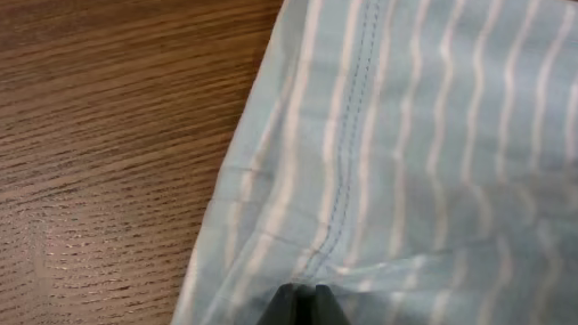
Query: Can you tell how far the spot at pixel (182, 43) is from the camera?
Result: 0.118 m
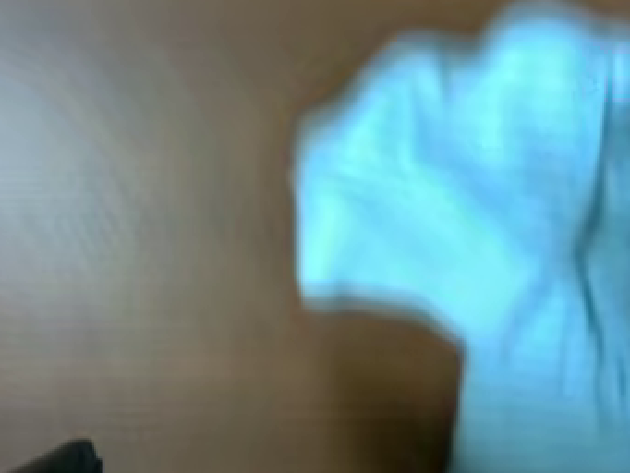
Query: Can you tell how far the spot at pixel (222, 41) is from the camera?
Result: 0.181 m
